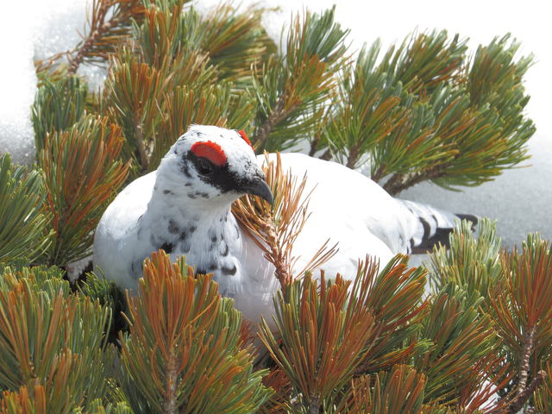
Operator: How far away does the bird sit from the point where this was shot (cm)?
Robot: 66.4 centimetres.
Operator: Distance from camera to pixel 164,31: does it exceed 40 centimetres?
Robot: Yes.
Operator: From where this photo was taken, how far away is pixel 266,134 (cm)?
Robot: 81.5 centimetres.
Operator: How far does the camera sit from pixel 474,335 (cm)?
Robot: 56.2 centimetres.
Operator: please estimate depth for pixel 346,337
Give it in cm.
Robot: 51.5 centimetres.
